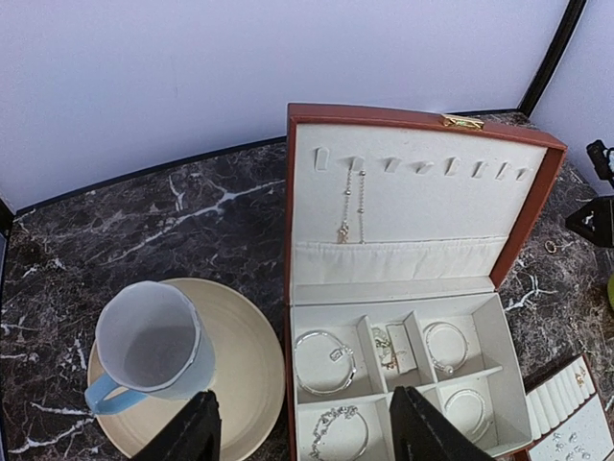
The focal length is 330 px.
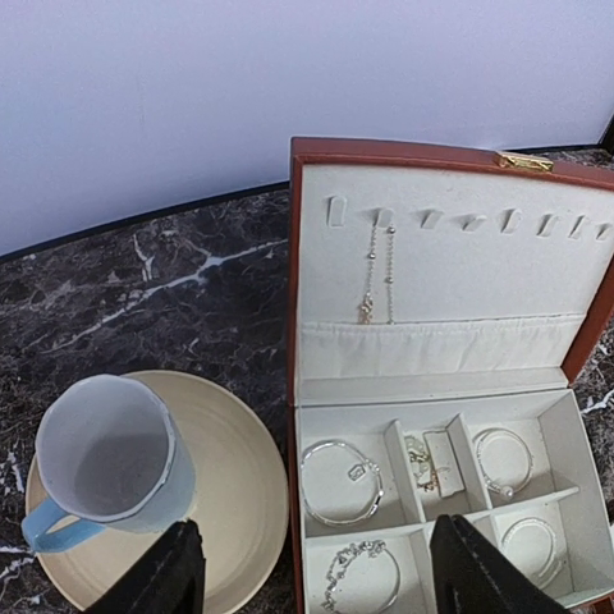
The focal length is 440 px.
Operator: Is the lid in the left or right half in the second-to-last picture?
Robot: right
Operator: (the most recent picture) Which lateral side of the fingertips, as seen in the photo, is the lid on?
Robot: right
